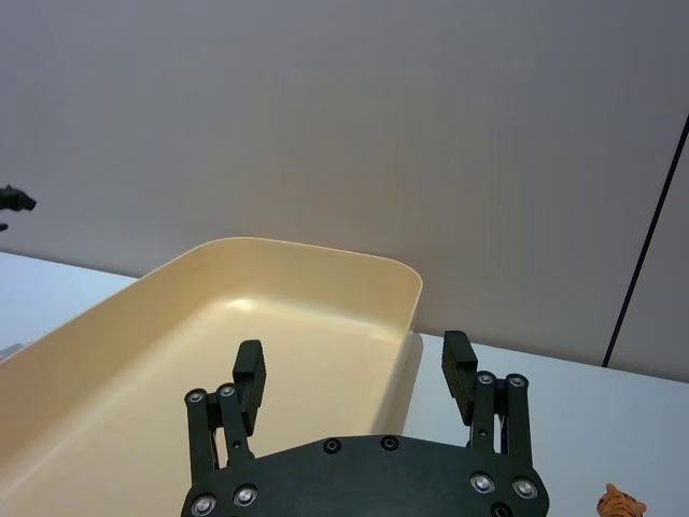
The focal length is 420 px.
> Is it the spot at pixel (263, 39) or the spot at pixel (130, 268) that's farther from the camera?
spot at pixel (130, 268)
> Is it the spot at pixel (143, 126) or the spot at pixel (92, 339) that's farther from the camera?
spot at pixel (143, 126)
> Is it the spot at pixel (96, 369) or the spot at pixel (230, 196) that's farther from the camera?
spot at pixel (230, 196)
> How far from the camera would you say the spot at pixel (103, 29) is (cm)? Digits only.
41.7
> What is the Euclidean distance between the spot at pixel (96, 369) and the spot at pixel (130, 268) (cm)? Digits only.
22.3
